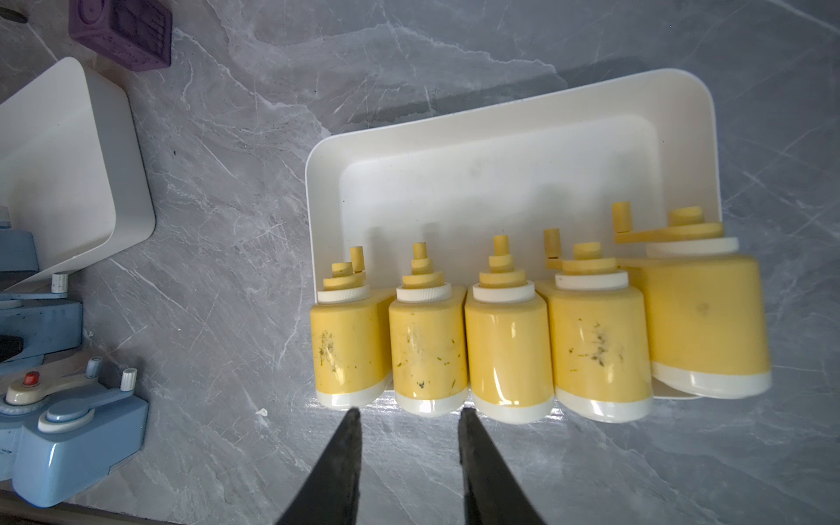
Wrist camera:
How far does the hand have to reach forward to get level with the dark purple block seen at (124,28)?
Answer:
27.9 cm.
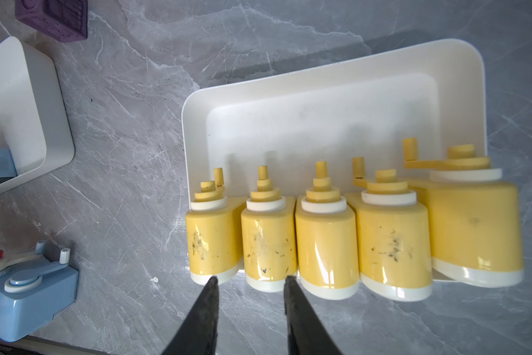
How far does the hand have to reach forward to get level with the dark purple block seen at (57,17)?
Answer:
27.1 cm.
